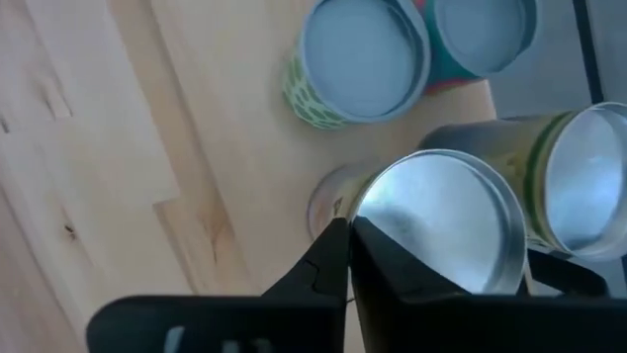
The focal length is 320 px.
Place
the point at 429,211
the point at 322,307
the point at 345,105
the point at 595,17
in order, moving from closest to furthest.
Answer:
the point at 322,307 < the point at 429,211 < the point at 345,105 < the point at 595,17

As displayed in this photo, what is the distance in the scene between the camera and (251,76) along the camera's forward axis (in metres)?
0.18

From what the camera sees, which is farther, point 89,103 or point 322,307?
point 89,103

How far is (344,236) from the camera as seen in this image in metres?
0.09

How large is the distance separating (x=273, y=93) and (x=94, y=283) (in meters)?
0.17

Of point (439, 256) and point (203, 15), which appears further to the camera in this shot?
point (203, 15)

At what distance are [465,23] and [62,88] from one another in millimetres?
234

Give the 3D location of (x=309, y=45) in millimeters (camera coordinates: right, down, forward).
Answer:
(-2, -54, 134)

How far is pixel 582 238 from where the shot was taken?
149 millimetres

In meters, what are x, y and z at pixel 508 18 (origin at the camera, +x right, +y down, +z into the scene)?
(0.096, -0.078, 0.156)

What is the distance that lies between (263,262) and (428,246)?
14.3cm

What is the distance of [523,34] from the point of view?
0.518 feet

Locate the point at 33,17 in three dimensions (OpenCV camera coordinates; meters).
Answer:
(-0.173, -0.098, 0.198)

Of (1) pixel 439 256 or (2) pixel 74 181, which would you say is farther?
(2) pixel 74 181

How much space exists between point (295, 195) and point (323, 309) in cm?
15.6

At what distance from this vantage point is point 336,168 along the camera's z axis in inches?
7.64

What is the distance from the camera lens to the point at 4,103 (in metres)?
0.19

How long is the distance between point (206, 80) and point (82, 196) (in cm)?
11.3

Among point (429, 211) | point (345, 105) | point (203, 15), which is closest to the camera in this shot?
point (429, 211)

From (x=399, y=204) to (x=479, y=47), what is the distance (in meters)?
0.10

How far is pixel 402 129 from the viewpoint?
0.671 ft

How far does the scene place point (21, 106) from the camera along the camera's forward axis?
0.19 meters

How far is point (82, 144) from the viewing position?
0.20m
